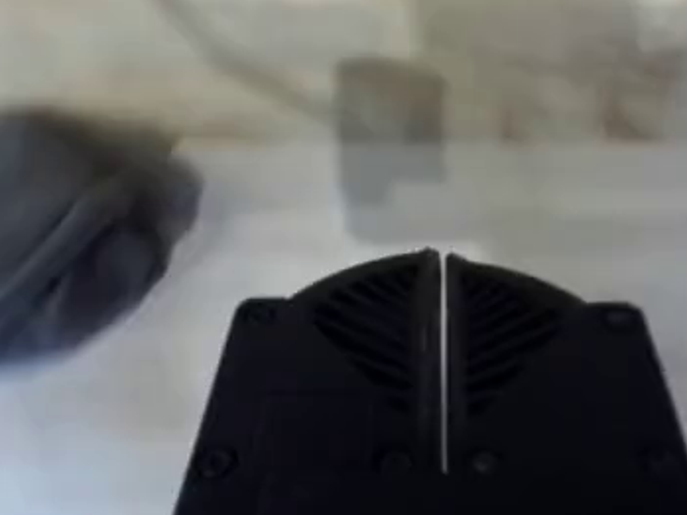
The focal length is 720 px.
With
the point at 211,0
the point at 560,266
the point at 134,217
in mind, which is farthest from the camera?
the point at 560,266

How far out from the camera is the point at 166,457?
1.099 feet

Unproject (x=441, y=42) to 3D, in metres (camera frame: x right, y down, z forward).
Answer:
(0.030, -0.066, 0.216)

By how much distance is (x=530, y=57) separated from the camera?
21.6cm

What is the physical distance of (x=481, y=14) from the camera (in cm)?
21.0

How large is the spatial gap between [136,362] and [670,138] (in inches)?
8.68

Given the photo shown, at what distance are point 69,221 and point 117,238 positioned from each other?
1.6cm

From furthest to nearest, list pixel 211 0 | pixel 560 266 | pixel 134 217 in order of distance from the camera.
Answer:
1. pixel 560 266
2. pixel 134 217
3. pixel 211 0

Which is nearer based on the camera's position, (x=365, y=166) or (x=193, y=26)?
(x=193, y=26)

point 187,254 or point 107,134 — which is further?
point 187,254

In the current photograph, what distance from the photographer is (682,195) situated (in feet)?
0.789

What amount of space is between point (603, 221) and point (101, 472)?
24.5 centimetres

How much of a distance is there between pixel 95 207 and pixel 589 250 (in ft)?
0.548

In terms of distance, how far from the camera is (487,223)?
9.97 inches

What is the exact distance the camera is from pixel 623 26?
208 millimetres

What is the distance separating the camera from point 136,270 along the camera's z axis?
0.788ft

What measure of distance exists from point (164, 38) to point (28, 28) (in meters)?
0.040

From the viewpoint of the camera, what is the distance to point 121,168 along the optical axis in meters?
0.243

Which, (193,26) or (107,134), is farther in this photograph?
(107,134)

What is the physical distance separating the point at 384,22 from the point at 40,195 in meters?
0.115

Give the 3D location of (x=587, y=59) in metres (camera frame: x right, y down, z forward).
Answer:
(0.076, -0.062, 0.215)

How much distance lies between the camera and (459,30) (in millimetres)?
213

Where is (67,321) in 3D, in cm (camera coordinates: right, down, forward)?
(-8.3, 1.9, 23.4)
